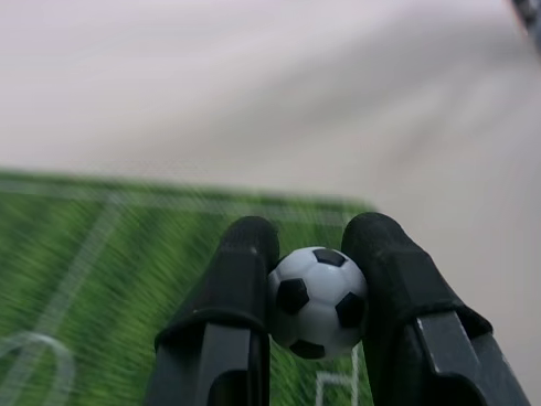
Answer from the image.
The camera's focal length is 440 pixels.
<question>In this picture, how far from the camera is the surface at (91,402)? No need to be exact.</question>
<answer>~13 cm</answer>
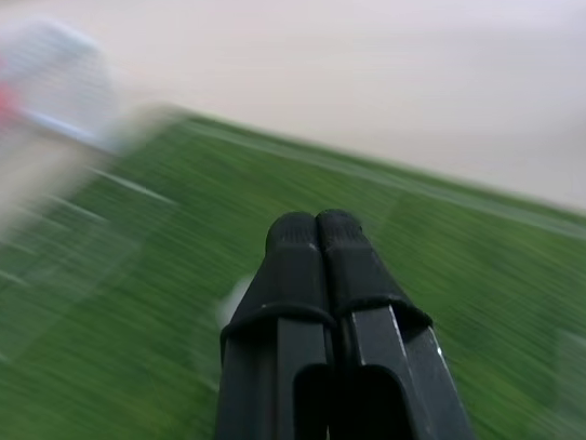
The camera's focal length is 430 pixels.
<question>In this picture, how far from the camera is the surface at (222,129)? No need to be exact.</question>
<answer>~23 cm</answer>
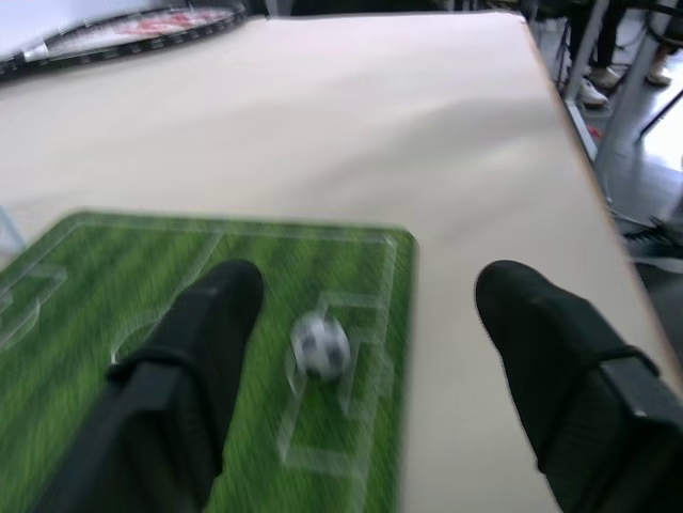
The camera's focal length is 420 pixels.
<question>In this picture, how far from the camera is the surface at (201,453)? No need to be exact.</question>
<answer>~8 cm</answer>
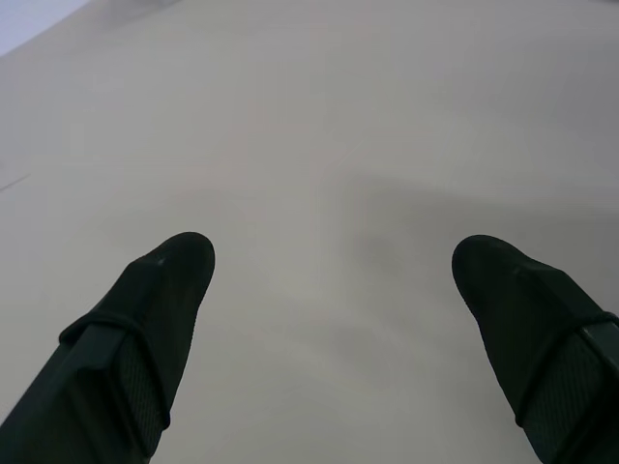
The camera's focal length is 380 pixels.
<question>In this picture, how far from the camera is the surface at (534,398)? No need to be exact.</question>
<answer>~7 cm</answer>
